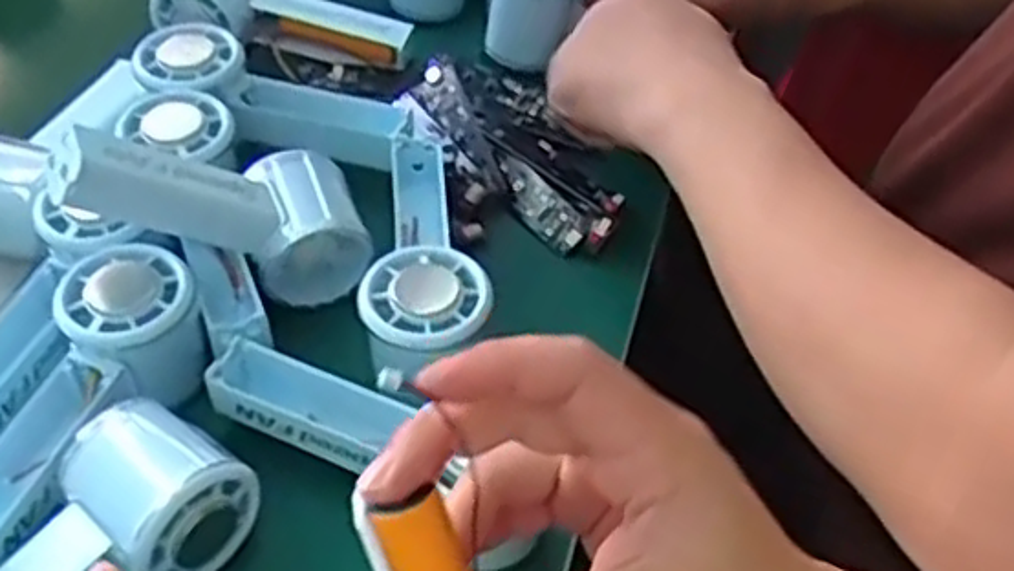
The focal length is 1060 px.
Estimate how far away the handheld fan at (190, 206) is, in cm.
48.9
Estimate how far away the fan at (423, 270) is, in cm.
51.0
